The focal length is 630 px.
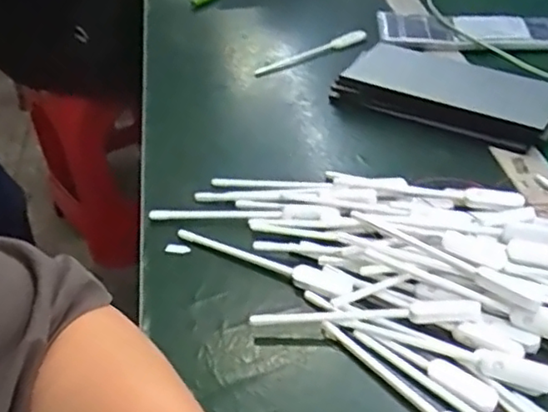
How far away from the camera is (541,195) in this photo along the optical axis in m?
0.472

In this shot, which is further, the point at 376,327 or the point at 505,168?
the point at 505,168

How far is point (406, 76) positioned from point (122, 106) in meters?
0.781

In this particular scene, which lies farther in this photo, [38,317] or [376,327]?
[376,327]

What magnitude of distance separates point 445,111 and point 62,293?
361 millimetres

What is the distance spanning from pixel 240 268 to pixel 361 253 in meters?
0.091

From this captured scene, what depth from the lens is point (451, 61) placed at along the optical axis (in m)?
0.629

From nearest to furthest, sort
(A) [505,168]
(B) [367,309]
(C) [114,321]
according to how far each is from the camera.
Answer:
(C) [114,321], (B) [367,309], (A) [505,168]

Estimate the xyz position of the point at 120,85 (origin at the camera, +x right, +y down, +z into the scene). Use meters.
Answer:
(-0.272, -0.216, 1.222)

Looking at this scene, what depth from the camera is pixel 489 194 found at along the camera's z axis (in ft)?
1.498

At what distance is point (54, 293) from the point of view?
0.333 metres

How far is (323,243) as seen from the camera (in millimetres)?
449

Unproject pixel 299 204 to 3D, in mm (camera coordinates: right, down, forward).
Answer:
(20, 0, 476)

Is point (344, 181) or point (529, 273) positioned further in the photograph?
point (344, 181)

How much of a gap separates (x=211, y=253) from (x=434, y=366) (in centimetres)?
19.0

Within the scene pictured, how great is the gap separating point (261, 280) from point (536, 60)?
0.413 meters

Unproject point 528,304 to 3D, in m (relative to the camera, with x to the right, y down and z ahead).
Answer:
(0.153, 0.059, 0.357)

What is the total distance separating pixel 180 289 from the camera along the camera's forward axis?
449mm

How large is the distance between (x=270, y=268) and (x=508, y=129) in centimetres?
24.5

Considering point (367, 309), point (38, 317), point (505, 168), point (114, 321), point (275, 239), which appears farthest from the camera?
point (505, 168)

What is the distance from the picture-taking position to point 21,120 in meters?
2.030

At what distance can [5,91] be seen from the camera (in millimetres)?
2008

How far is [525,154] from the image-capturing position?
20.53 inches
